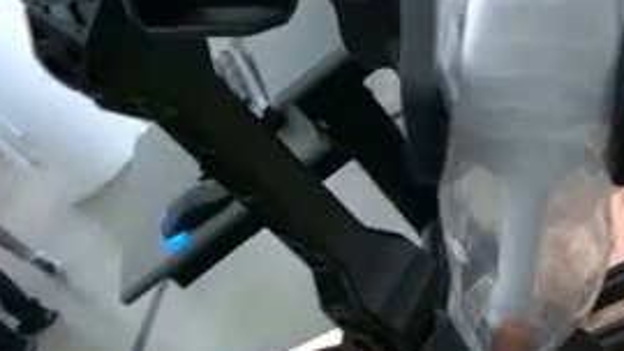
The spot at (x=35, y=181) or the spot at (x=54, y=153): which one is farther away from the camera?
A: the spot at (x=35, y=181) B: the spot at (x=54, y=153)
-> A: the spot at (x=35, y=181)
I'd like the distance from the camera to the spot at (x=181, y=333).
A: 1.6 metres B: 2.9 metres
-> B: 2.9 metres
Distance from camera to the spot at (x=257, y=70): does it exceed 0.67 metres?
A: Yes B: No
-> A: Yes
